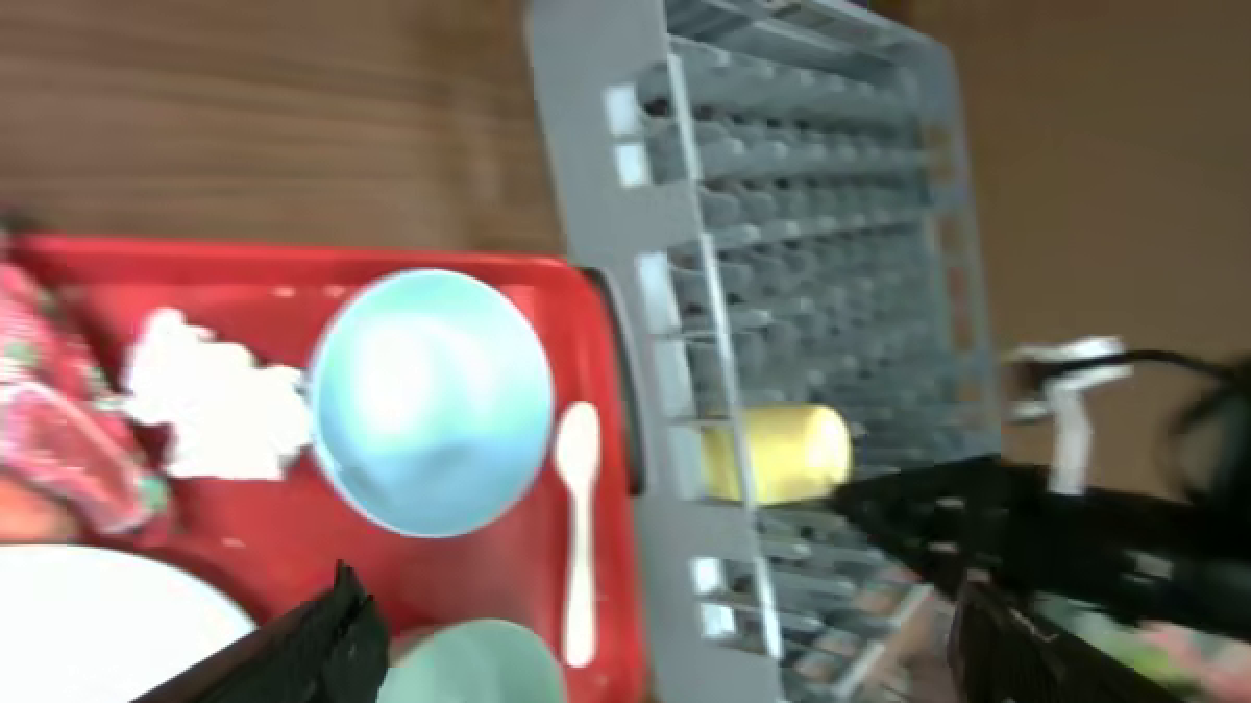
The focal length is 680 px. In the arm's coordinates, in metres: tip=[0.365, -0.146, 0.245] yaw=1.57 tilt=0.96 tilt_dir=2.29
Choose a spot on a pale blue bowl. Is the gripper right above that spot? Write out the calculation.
Pale blue bowl: pixel (432, 397)
Spot straight below the gripper: (198, 506)
Gap right in the image ≈ 0.098 m
Gap up in the image ≈ 0.050 m
Image right, in the arm's axes = (cos(yaw), sin(yaw)) = (cos(1.57), sin(1.57)) = (0.001, 1.000)
Image up, in the arm's axes = (-sin(yaw), cos(yaw)) = (-1.000, 0.001)
Move = gap right · image right + gap up · image up = 0.098 · (0.001, 1.000) + 0.050 · (-1.000, 0.001) = (-0.050, 0.098) m
New position = tip + move = (0.365, -0.146) + (-0.050, 0.098) = (0.315, -0.048) m
Length of the move = √((-0.050)² + 0.098²) = 0.110 m
Lined up (within 0.02 m)? 0.110 ≥ 0.02, so no
